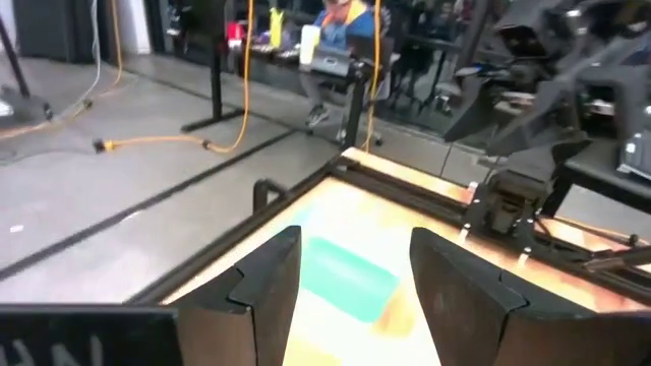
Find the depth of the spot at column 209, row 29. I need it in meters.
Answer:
2.36 metres
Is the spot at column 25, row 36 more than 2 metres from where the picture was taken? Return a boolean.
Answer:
true
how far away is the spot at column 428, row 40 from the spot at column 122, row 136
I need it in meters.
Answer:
2.89 metres
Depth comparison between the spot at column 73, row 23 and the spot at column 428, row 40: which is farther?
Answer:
the spot at column 73, row 23
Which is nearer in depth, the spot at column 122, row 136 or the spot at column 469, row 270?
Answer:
the spot at column 469, row 270
